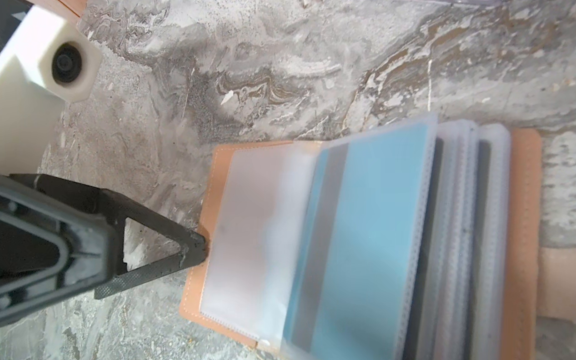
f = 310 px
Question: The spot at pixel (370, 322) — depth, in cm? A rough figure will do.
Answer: 11

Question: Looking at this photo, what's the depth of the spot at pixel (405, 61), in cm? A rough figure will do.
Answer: 17

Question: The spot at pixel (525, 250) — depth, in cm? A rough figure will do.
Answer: 12

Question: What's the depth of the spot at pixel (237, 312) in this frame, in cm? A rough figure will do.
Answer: 15

